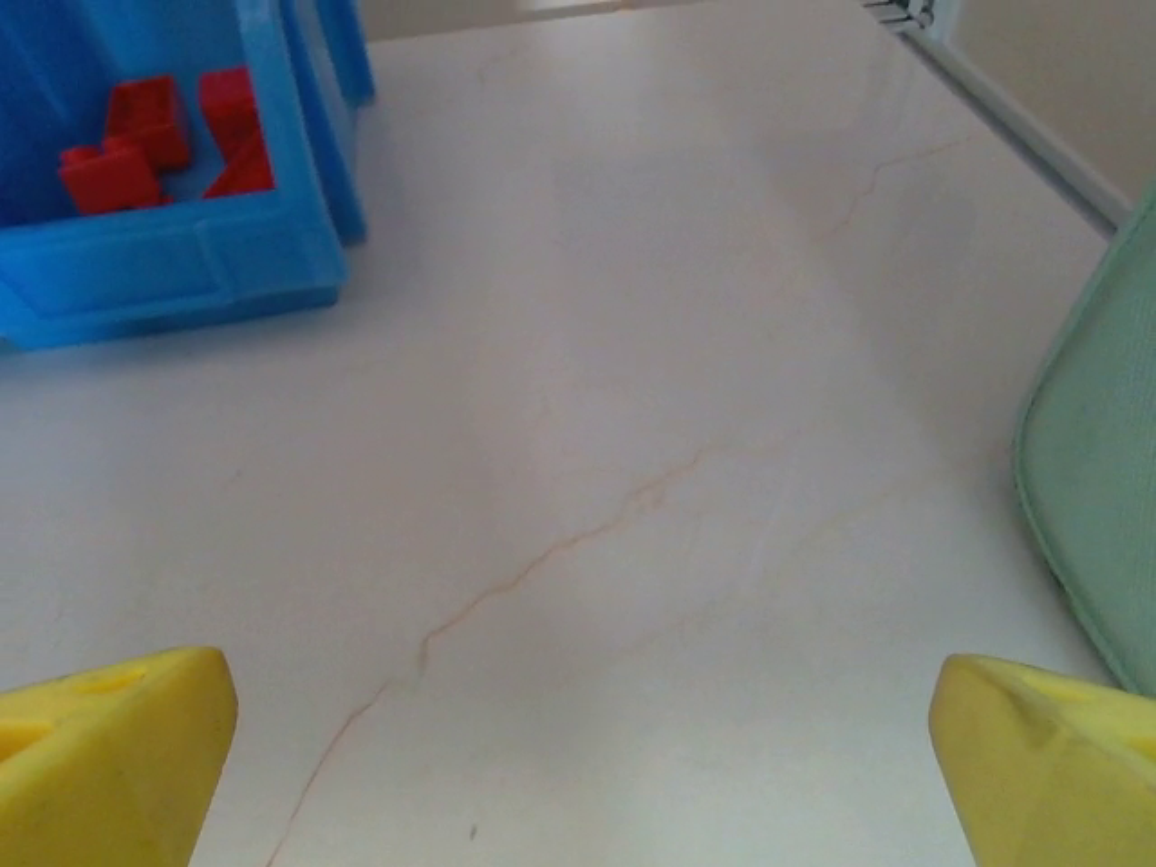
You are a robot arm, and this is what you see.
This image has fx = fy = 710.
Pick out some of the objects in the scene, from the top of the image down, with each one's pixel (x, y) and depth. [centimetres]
- red toy brick: [226, 100]; 33.1 cm
- red toy brick: [147, 112]; 35.0 cm
- red toy brick: [250, 168]; 30.8 cm
- red toy brick: [120, 177]; 28.8 cm
- blue plastic bin: [65, 279]; 23.9 cm
- light green fabric object: [1086, 445]; 17.8 cm

